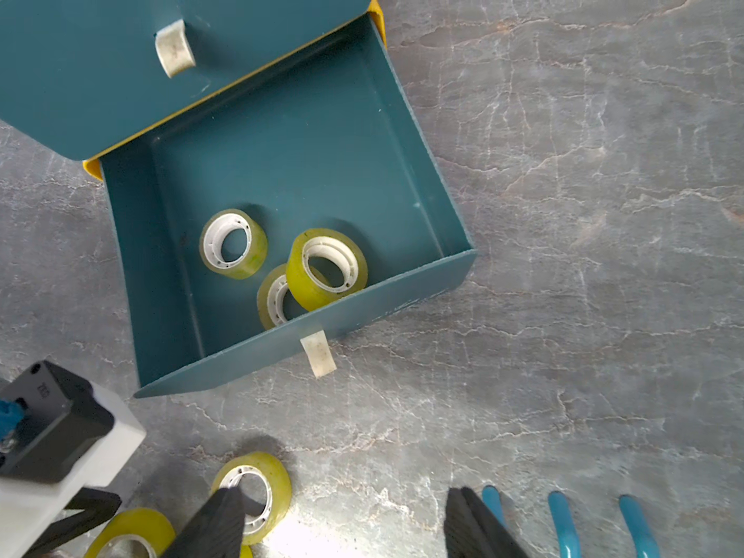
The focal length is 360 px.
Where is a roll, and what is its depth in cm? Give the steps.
Position in the image: (229, 221)
Edge pixels: (202, 232), (266, 254)
Span in the image = sqrt((266 - 202)**2 + (254 - 232)**2) = 68 px
True span ~ 4.6 cm
Depth = focal length * true span / span in the image = 360 * 4.6 / 68 = 24.4 cm
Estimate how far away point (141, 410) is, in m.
0.254
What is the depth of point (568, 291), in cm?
20.7
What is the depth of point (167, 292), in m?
0.238
